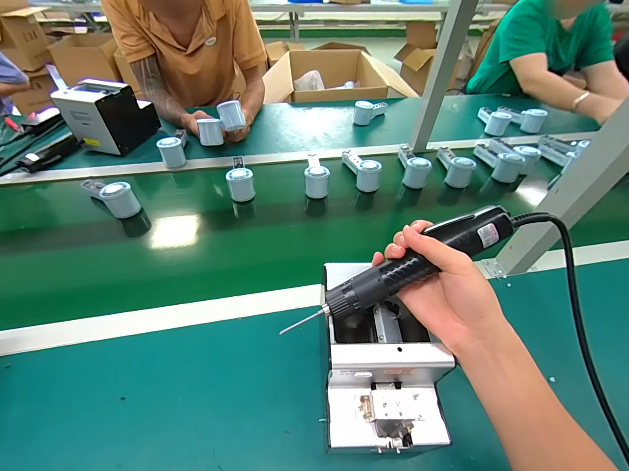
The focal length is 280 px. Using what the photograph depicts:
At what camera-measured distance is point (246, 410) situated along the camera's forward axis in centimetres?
36.1

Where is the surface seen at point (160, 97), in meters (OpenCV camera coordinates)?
(-0.482, -0.431, 0.863)

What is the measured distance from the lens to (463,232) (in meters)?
0.268

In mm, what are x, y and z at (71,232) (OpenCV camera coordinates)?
(-1266, -16, 1438)

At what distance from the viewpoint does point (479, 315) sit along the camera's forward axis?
24.6cm

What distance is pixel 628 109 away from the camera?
325mm

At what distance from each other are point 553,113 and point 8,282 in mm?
2546

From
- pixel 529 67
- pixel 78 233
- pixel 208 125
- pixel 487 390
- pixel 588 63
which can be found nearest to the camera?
pixel 487 390

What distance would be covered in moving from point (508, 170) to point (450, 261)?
0.627 metres

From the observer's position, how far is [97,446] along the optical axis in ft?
1.102

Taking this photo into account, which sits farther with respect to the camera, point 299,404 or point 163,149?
point 163,149

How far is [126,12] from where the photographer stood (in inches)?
30.83

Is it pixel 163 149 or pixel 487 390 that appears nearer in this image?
pixel 487 390

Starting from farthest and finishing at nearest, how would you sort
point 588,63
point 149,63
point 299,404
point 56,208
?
1. point 56,208
2. point 588,63
3. point 149,63
4. point 299,404

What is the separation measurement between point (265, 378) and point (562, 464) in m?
0.318

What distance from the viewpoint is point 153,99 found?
859mm

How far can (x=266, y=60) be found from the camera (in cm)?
246.0

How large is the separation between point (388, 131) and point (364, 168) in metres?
0.339

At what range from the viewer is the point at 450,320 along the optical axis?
0.861ft

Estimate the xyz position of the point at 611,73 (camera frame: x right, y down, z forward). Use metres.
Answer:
(1.130, -0.617, 1.050)

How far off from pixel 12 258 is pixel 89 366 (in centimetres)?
152.2

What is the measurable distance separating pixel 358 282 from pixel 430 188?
0.599 metres

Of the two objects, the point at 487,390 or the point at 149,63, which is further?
the point at 149,63
